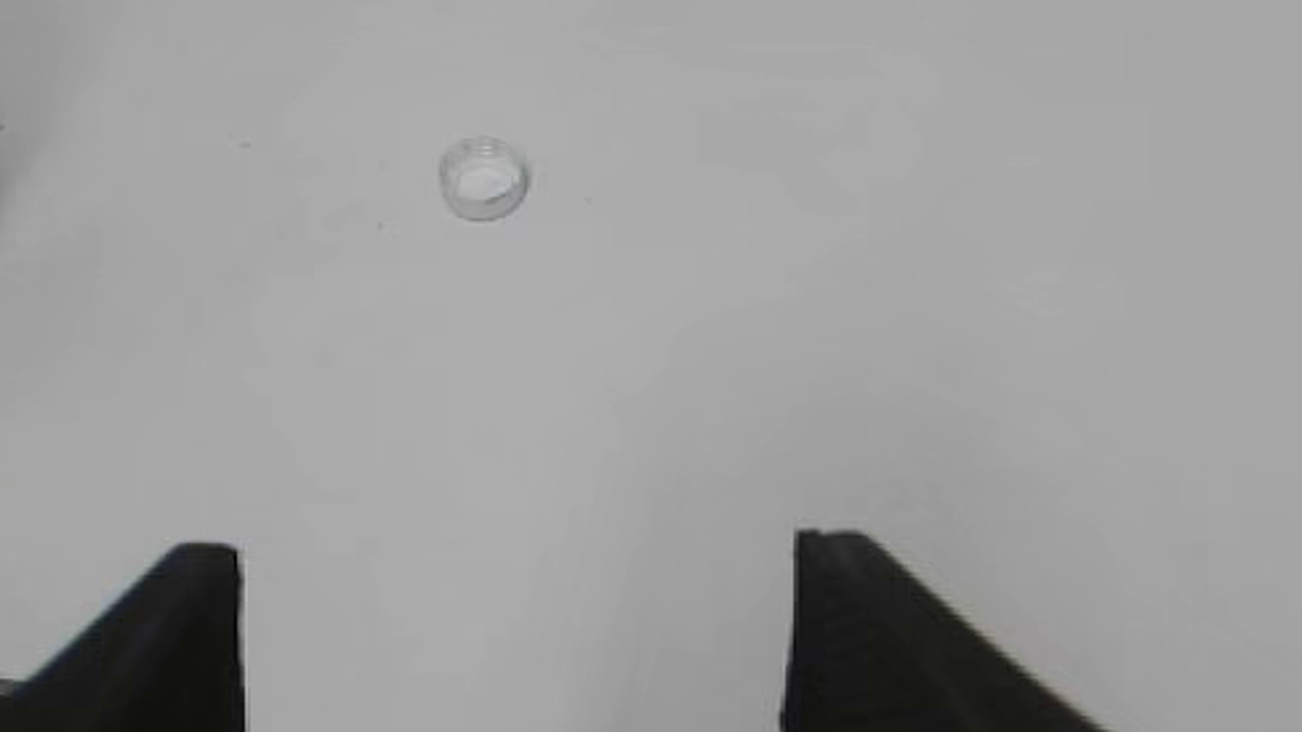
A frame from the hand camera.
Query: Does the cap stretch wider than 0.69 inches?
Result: Yep.
